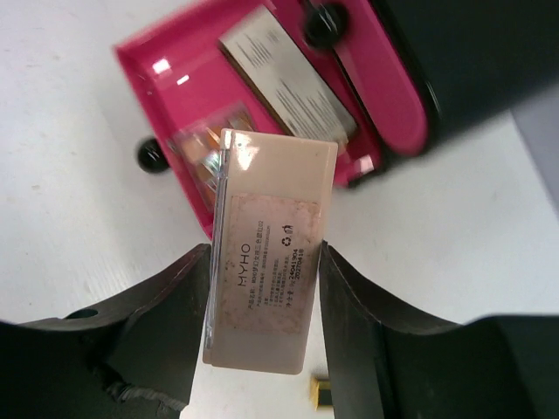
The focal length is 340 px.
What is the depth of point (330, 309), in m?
0.110
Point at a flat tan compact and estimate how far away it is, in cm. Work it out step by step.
Location: (269, 289)
Edge pixels: (212, 247), (318, 258)
Size in pixels = sqrt((318 - 212)**2 + (258 - 247)**2) = 107 px
Actual size ~ 4.2 cm
Depth = focal length * actual size / size in pixels = 340 * 4.2 / 107 = 13.3 cm
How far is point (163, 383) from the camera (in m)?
0.084
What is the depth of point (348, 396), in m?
0.084
